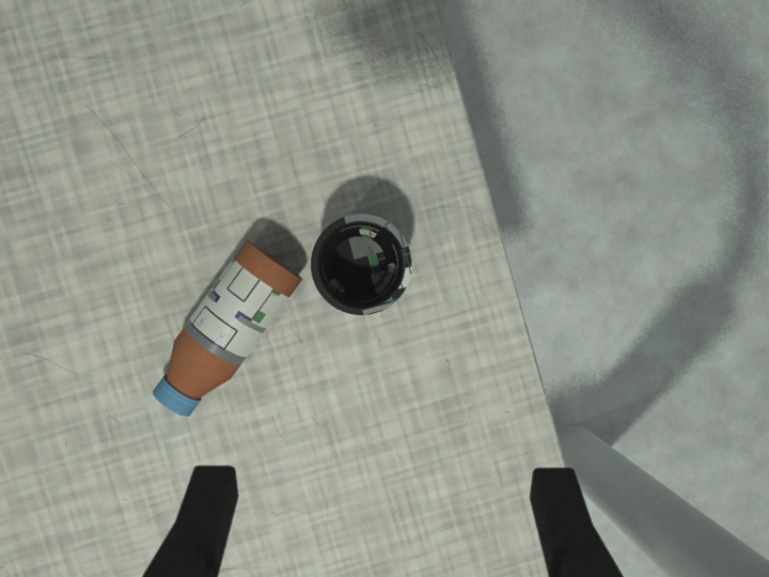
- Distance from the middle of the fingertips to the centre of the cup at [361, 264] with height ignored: 44 mm
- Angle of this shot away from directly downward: 5 deg
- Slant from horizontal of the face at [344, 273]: 0 deg
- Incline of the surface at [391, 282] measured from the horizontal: 80 deg
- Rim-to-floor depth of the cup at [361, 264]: 53 mm
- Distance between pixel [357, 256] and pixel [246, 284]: 86 mm
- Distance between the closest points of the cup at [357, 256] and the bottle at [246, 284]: 11 mm
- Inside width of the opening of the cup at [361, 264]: 56 mm
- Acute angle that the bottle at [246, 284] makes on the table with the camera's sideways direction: 54 deg
